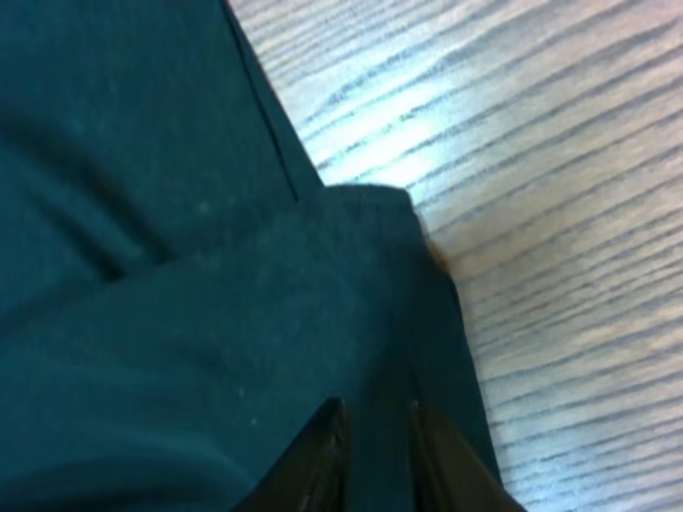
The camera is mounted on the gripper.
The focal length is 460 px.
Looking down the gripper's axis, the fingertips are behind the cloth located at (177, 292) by 8.7 cm.
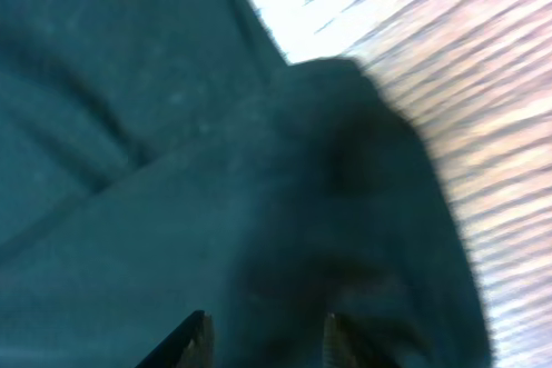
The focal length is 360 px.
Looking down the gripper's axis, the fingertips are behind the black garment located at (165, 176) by 7.4 cm.
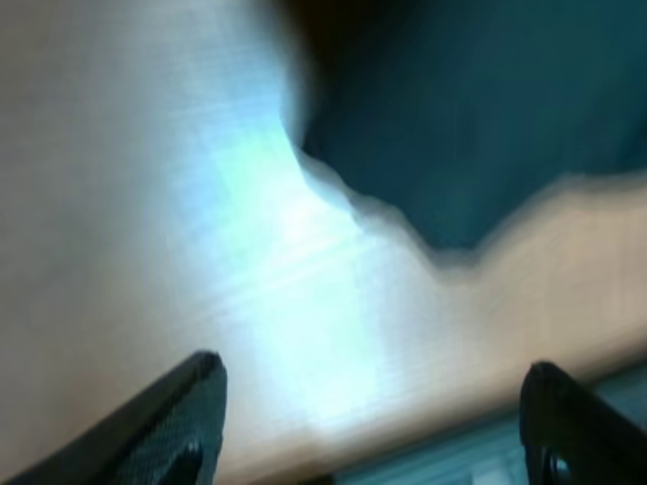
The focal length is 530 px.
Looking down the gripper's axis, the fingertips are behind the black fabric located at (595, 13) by 12.0 cm.
